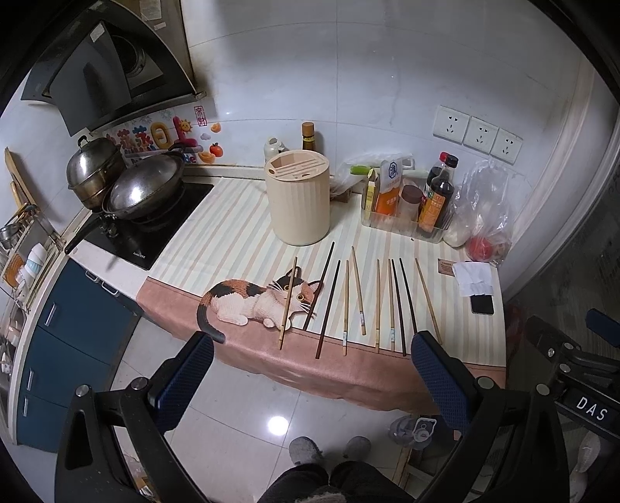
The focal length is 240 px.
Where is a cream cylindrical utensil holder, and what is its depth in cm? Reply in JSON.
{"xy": [297, 197], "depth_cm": 48.9}
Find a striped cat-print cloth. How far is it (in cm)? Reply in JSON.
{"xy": [233, 231], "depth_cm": 64.8}
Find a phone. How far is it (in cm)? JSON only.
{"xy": [482, 304], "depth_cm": 49.5}
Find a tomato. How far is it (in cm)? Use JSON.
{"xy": [480, 247], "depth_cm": 53.2}
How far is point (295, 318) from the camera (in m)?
0.499
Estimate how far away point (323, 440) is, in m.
0.905
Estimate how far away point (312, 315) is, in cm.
50.2
